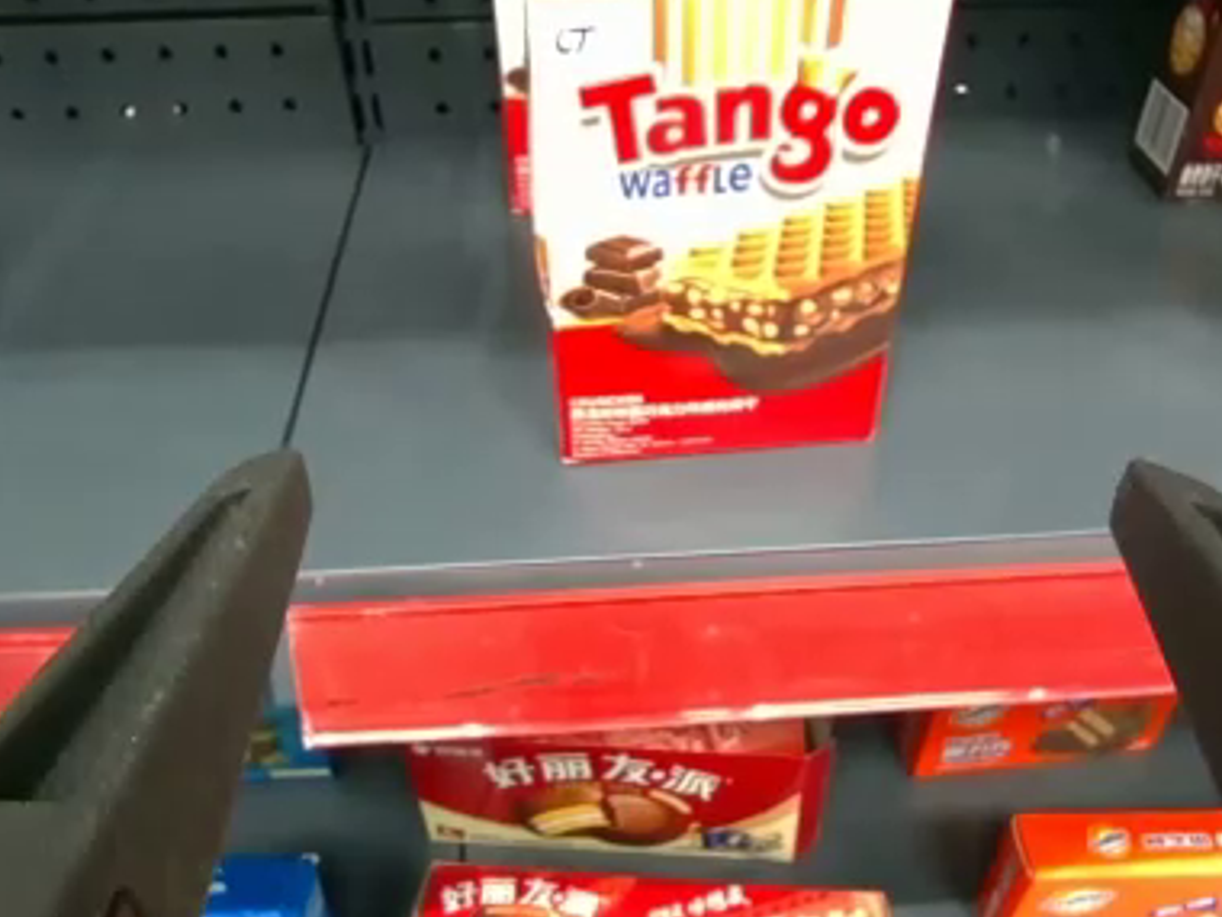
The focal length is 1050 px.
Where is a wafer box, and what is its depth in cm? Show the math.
Location: (728, 178)
Opposite edges: (532, 201), (918, 201)
Size in the image = 918 - 532 = 386 px
Physical size: about 9.9 cm
Depth = focal length * physical size / size in the image = 1050 * 9.9 / 386 = 26.9 cm
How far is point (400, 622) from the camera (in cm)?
27.7
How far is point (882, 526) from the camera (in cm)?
29.4
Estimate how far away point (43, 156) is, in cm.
46.0
